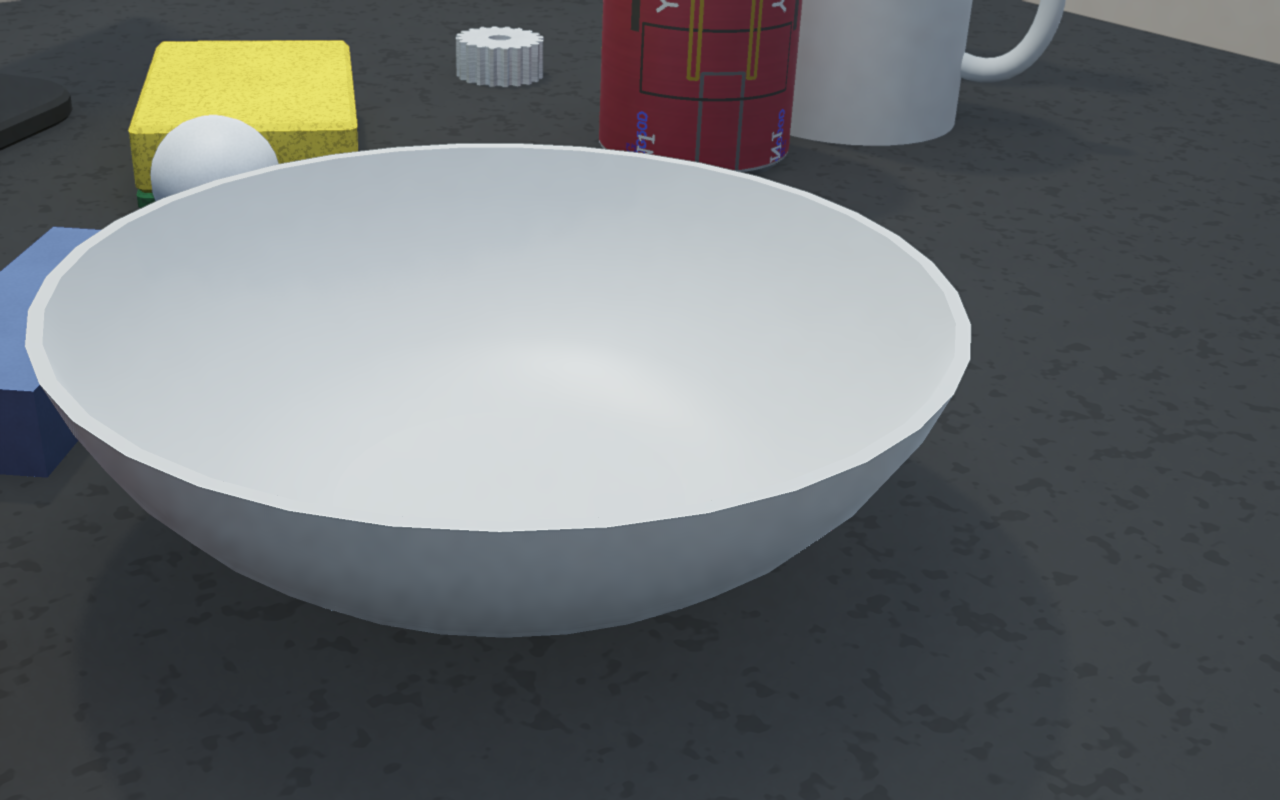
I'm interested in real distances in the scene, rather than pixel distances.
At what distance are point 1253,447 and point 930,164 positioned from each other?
0.742 feet

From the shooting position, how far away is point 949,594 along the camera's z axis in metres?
0.314

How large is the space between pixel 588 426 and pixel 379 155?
0.301ft

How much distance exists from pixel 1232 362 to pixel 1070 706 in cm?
18.1

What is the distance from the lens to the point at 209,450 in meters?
0.323

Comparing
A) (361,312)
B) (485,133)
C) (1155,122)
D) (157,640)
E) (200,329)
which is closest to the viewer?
(157,640)

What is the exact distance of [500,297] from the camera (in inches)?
15.36

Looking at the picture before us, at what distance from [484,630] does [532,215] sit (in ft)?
0.533

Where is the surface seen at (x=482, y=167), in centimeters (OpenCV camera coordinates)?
(-4.2, -6.2, 39.2)

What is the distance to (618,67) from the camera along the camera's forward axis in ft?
1.762

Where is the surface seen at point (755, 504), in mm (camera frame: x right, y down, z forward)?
(19, 17, 238)

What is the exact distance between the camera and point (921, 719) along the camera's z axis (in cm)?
27.7

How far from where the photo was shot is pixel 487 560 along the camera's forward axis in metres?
0.232

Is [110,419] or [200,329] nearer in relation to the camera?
[110,419]

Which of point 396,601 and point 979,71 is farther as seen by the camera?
point 979,71

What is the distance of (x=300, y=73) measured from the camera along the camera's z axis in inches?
21.42

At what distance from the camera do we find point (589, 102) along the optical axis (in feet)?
2.065

